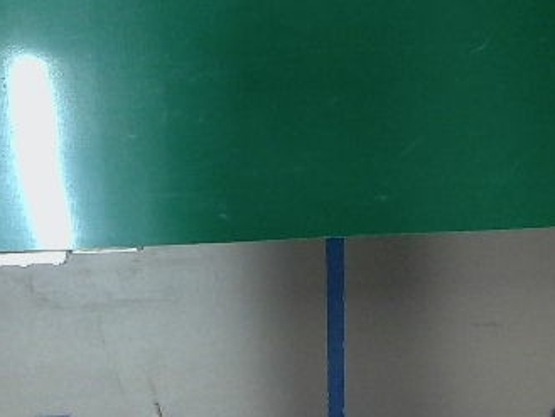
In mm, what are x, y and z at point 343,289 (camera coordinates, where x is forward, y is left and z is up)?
(447, -37, -45)

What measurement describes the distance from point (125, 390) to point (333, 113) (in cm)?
21.1

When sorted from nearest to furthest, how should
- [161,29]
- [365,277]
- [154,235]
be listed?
[161,29] → [154,235] → [365,277]

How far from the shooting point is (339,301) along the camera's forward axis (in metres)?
0.45

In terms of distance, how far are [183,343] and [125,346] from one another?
0.106ft

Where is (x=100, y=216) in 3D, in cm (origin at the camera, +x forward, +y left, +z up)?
(35.4, 8.1, -0.4)

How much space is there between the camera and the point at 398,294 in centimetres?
45.1

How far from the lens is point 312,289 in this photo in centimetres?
44.5

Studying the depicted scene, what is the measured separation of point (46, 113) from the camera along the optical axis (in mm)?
341

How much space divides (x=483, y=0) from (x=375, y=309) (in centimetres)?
18.7

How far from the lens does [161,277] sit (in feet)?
1.43

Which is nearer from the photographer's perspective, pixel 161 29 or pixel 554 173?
pixel 161 29

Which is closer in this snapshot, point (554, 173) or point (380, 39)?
point (380, 39)

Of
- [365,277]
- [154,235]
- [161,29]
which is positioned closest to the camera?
[161,29]

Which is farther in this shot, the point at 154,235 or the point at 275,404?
the point at 275,404

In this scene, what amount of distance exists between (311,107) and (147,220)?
9.1cm

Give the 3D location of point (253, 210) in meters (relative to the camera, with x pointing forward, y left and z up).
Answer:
(0.360, 0.011, -0.001)

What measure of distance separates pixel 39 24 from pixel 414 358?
280 mm

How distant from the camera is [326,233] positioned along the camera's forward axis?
36.6cm

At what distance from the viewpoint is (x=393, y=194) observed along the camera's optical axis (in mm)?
364

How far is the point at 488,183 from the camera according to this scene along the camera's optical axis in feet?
1.20

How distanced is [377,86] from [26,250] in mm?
176

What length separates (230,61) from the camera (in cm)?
34.2
